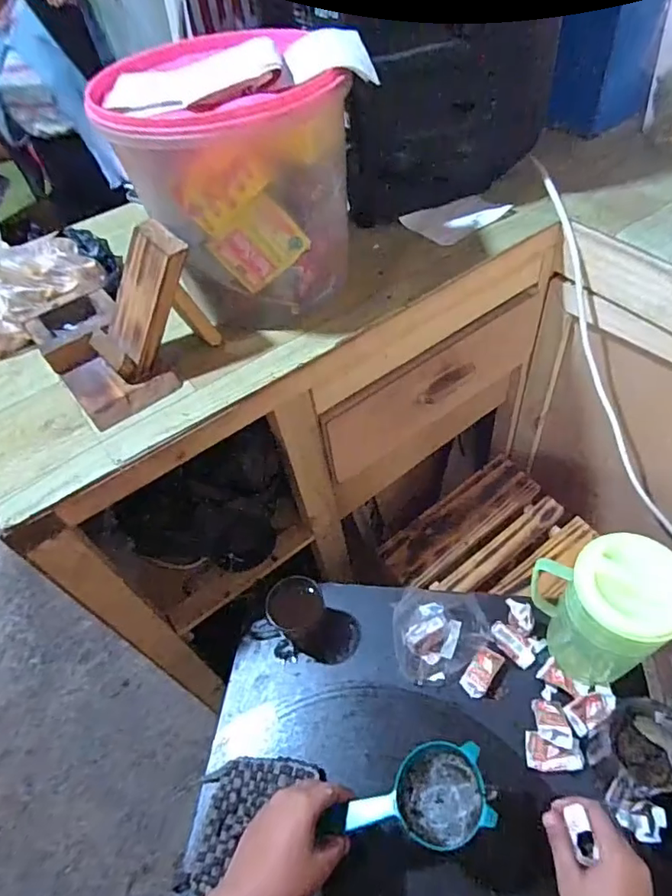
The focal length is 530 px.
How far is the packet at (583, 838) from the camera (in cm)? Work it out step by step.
Opposite edges: (571, 804), (591, 866)
Real size ~ 5.7 cm
Apparent size = sqrt((591 - 571)**2 + (866 - 804)**2) = 65 px
Depth = focal length * real size / apparent size = 530 * 5.7 / 65 = 46.5 cm
